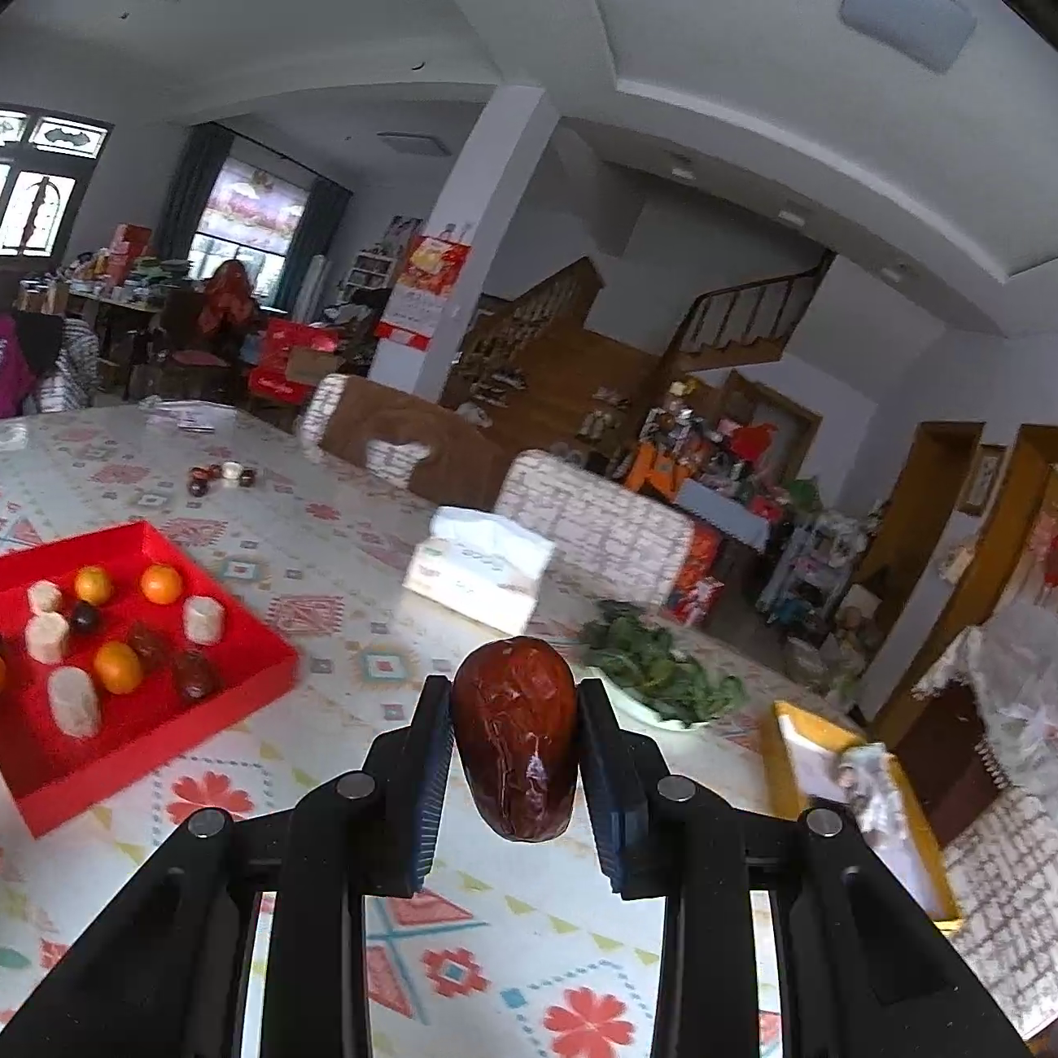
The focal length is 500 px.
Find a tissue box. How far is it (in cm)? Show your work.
Position in the image: (473, 582)
Endpoints: (413, 556), (533, 608)
Apparent size = sqrt((533 - 413)^2 + (608 - 556)^2) = 131 px
Physical size: about 13.9 cm
Distance = focal length * physical size / apparent size = 500 * 13.9 / 131 = 53.1 cm
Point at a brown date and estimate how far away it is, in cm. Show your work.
Position in the image: (513, 688)
Endpoints: (455, 740), (574, 738)
Apparent size = sqrt((574 - 455)^2 + (740 - 738)^2) = 119 px
Physical size: about 2.5 cm
Distance = focal length * physical size / apparent size = 500 * 2.5 / 119 = 10.5 cm
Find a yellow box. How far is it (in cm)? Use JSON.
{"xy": [789, 802], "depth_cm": 37.7}
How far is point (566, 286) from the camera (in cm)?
417.6
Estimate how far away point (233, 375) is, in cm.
300.3
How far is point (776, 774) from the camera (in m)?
0.438
